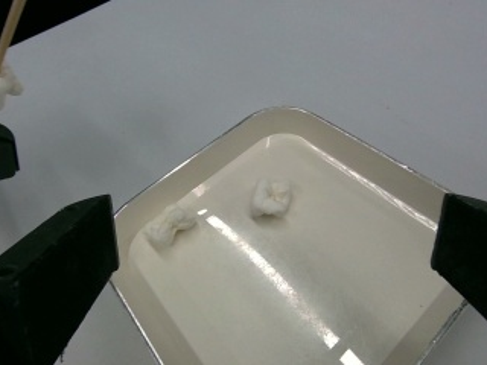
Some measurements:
left or right: which way must the thin wooden skewer seen at (0, 57) shift to be centred horizontally in the frame? right
Answer right or left: where is the marshmallow seen at (271, 196) relative to the thin wooden skewer seen at (0, 57) in the photo? right
To put the thin wooden skewer seen at (0, 57) where the white tray seen at (309, 286) is, should it go right or left in the photo? right
From the thin wooden skewer seen at (0, 57), is the marshmallow seen at (271, 196) down or up in the frame? down
